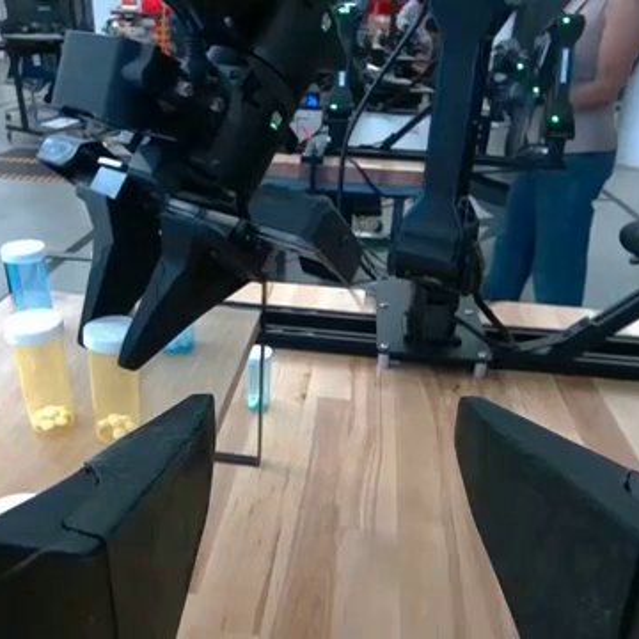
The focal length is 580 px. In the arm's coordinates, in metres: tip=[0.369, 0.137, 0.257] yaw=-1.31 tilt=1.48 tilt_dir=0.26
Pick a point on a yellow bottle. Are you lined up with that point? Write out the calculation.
Yellow bottle: at (109, 384)
Going straight down, the gripper lands: below the picture
Offset right in the picture ≈ -0.100 m
Offset up in the picture ≈ 0.151 m
Picture right, in the arm's axes = (cos(yaw), sin(yaw)) = (cos(-1.31), sin(-1.31)) = (0.258, -0.966)
Picture up, in the arm's axes = (-sin(yaw), cos(yaw)) = (0.966, 0.258)
Move = offset right × picture right + offset up × picture up = -0.100 × (0.258, -0.966) + 0.151 × (0.966, 0.258) = (0.120, 0.136) m
Target = tip + move = (0.369, 0.137) + (0.120, 0.136) = (0.489, 0.273) m
Length of the move = √(0.120² + 0.136²) = 0.181 m
Lined up (within 0.02 m)? 0.181 ≥ 0.02, so no
